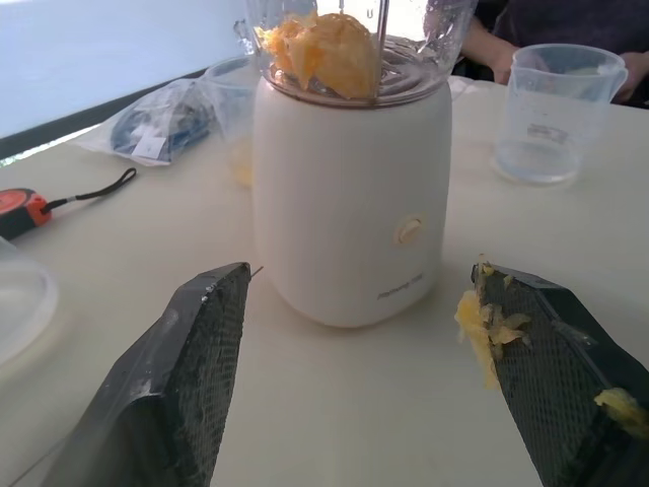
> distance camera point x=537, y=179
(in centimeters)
roughly 40.2 cm
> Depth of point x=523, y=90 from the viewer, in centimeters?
roughly 36.4 cm
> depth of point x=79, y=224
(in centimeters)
roughly 38.9 cm
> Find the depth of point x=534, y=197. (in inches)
roughly 15.3 in
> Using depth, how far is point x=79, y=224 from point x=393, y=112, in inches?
roughly 13.2 in
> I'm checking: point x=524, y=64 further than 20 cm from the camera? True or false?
true
